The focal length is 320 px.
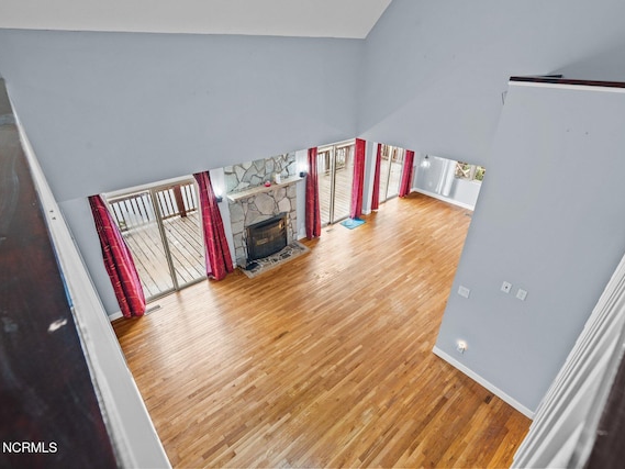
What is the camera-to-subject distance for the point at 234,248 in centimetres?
599

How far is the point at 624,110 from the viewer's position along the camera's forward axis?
7.57 ft

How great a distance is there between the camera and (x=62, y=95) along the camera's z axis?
3.39 m

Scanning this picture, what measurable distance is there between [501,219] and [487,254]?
429 millimetres

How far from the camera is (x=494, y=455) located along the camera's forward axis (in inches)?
131

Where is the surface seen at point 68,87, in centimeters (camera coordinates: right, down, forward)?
(-262, -158, 340)

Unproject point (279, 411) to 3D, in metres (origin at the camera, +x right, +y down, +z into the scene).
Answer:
(-0.38, 2.04, 3.67)

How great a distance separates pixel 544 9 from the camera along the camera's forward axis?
348 centimetres

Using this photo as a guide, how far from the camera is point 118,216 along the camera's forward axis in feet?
22.2

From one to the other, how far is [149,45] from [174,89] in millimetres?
508

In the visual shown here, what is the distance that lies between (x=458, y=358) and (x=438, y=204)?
216 inches

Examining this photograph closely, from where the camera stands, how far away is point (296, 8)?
400 cm

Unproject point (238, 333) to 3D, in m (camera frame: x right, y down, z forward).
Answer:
(-1.09, 1.46, 4.68)

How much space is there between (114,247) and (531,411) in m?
5.64

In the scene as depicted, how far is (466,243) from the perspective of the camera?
3.58 meters

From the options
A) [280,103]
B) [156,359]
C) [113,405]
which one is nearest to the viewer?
[113,405]

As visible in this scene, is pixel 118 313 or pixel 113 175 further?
pixel 118 313

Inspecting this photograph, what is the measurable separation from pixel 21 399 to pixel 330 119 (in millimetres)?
5907

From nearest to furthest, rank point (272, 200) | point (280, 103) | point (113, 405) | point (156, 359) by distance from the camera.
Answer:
point (113, 405) < point (156, 359) < point (280, 103) < point (272, 200)

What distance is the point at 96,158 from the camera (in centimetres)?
381

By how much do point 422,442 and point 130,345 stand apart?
3927 mm

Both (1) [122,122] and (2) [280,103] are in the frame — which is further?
(2) [280,103]

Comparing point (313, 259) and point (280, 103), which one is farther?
point (313, 259)
